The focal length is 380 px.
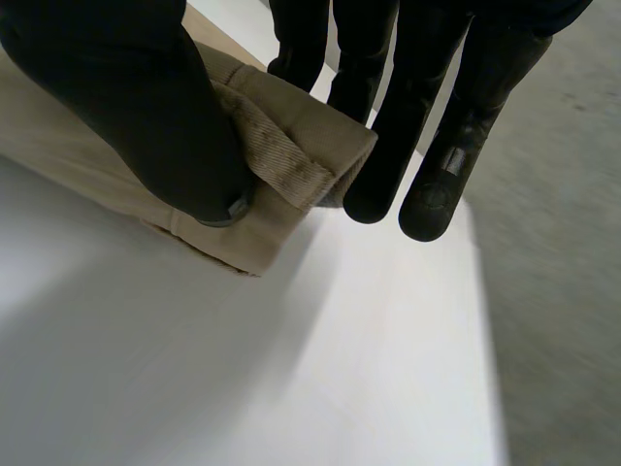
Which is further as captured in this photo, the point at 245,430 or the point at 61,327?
the point at 245,430

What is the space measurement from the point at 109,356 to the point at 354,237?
199 millimetres

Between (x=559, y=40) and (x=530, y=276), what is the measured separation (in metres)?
0.397

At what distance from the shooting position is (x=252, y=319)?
0.204 m

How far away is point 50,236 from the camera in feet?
0.528

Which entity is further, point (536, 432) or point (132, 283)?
point (536, 432)

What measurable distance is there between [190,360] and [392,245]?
217 millimetres

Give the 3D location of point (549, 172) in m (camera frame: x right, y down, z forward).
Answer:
(0.393, -0.093, 0.615)

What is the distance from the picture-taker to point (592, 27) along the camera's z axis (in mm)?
517

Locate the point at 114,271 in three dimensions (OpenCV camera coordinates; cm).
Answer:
(-8.7, 1.9, 17.1)

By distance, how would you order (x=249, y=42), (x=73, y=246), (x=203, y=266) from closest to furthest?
(x=73, y=246)
(x=203, y=266)
(x=249, y=42)

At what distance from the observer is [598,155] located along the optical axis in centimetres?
58.2

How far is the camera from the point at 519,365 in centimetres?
80.1

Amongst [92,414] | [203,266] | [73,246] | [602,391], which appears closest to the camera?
[92,414]

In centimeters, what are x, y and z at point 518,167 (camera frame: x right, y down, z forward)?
(34.9, -10.3, 62.6)

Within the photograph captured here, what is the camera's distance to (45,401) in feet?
0.432

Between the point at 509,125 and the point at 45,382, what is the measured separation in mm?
663

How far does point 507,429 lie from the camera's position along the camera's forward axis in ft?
2.936

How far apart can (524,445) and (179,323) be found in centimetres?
103.6

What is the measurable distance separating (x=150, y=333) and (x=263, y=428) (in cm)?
6.7

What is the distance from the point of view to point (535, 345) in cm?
76.7

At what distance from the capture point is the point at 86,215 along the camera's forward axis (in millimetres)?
176

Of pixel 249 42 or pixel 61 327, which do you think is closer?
pixel 61 327
